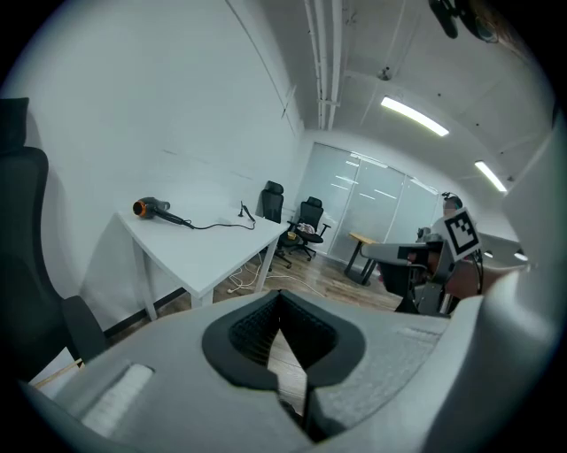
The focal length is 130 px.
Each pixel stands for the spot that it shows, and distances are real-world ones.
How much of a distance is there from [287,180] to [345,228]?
1.612 metres

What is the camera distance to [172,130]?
0.477 meters

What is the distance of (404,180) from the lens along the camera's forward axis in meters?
2.302

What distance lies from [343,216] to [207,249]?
2.807 metres

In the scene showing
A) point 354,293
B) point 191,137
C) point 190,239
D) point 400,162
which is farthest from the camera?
point 400,162

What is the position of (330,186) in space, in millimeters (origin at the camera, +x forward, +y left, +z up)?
(2713, -1046, 839)

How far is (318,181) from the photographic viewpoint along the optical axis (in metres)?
2.759

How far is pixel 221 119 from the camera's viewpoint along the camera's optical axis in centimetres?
73.6

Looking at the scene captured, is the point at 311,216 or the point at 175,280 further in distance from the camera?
the point at 311,216

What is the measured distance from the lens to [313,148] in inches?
105.80

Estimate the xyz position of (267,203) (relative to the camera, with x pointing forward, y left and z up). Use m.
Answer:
(1.891, 0.202, 0.306)

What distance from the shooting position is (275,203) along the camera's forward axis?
2.015 m

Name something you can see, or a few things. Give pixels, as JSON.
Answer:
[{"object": "dryer", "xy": [151, 208]}]

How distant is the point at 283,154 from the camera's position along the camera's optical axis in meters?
2.035

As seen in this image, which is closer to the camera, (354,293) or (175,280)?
(175,280)

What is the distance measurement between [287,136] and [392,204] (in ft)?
8.525

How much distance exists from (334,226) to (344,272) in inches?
38.81

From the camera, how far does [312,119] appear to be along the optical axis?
255.7 centimetres
